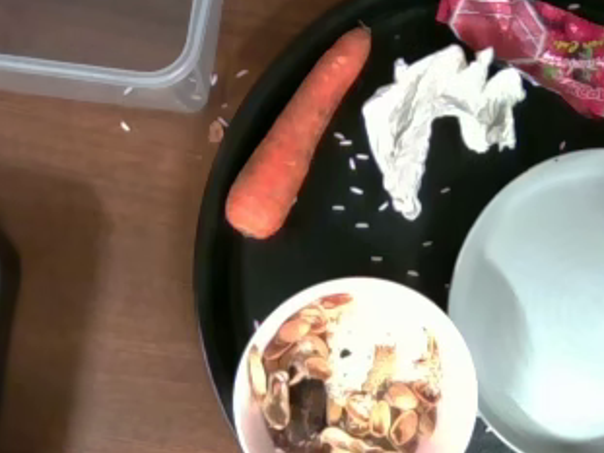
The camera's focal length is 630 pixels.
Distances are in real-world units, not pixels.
**Question:** Checking: how far is the spot at (587, 380) from the spot at (133, 232)?
**Answer:** About 274 mm.

**Question:** The spot at (80, 158) from the spot at (595, 100), distance?
**Answer:** About 293 mm.

**Question:** Is the spot at (587, 380) in excess of 100 mm from the lens? Reply YES or NO.
**Answer:** YES.

**Question:** What is the distance between the camera and the spot at (402, 399)?
**Answer:** About 327 mm.

**Question:** Find the distance between the spot at (80, 158) and the camera.
**Answer:** About 370 mm.

**Question:** What distance separates the spot at (55, 378) from the spot at (402, 399)?
**Answer:** About 189 mm.

**Question:** Can you tell how far the spot at (428, 191) is from the camera?
**Answer:** About 360 mm.

**Question:** In this picture, how far from the camera is the spot at (55, 378)?
**Answer:** About 363 mm.

